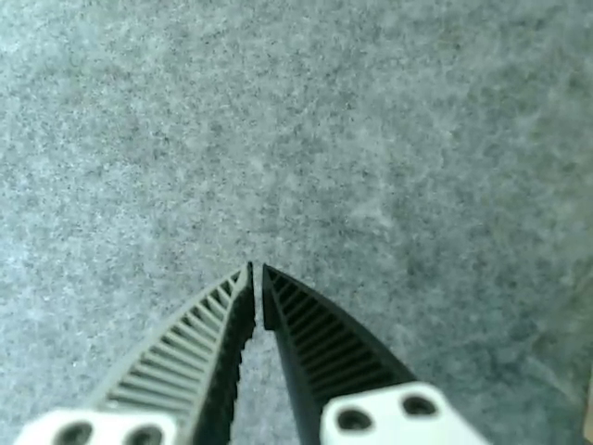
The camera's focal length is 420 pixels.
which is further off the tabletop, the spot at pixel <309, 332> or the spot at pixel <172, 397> The spot at pixel <172, 397>
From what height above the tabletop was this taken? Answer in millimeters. 158 millimeters
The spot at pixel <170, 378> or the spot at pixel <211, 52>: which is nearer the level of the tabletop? The spot at pixel <211, 52>
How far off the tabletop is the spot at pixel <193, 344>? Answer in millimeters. 65 millimeters
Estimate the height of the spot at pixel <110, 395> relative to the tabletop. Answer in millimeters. 81 millimeters
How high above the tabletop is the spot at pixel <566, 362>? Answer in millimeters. 0 millimeters
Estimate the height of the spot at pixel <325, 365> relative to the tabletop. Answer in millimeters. 67 millimeters
